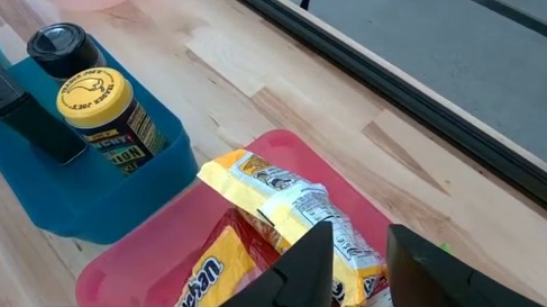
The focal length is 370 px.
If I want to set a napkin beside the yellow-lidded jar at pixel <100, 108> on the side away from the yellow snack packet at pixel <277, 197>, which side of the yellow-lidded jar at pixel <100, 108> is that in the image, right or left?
Left
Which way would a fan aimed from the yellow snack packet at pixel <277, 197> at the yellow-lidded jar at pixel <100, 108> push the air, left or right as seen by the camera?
Left
